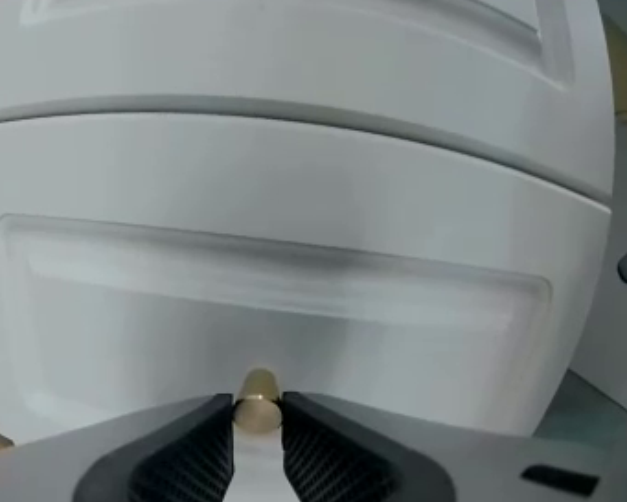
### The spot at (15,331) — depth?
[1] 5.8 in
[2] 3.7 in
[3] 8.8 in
2

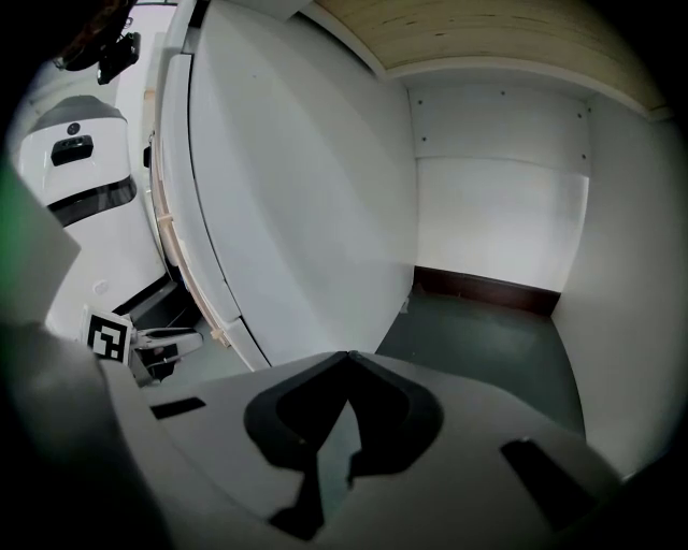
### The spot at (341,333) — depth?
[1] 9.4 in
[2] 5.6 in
1

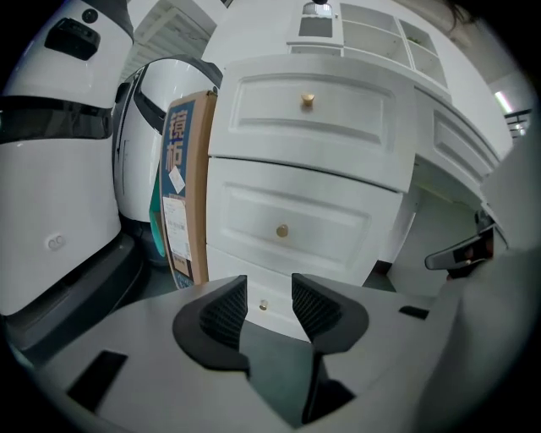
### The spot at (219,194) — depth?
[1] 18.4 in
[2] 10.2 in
2

